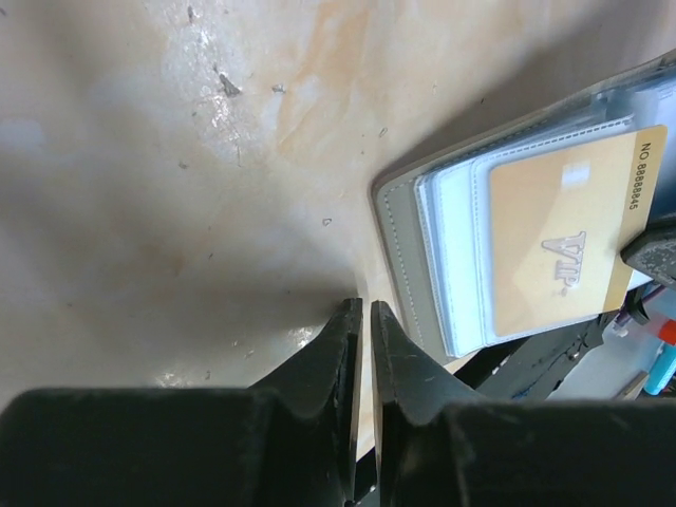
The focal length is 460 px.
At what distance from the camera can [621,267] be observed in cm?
16.4

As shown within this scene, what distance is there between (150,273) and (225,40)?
0.050 meters

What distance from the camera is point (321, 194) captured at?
4.76 inches

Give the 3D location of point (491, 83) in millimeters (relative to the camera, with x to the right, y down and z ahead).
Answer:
(50, -55, 144)

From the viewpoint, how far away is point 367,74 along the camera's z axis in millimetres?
112

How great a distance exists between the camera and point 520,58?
147mm

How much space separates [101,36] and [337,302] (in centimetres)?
9.5

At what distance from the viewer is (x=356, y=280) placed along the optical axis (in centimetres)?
14.7

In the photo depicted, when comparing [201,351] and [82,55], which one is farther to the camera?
[201,351]

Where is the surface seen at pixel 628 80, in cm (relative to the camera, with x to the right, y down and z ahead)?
(9.0, -5.3, 13.5)

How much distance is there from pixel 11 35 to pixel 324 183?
0.069m

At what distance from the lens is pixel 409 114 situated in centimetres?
12.7

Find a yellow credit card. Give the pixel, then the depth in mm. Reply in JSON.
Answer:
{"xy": [562, 243], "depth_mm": 153}

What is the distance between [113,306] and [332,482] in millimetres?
60

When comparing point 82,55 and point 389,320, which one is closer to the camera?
point 82,55

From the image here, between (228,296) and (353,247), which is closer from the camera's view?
(228,296)

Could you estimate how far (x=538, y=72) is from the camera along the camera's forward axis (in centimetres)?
15.7

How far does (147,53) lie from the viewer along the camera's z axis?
0.264 ft
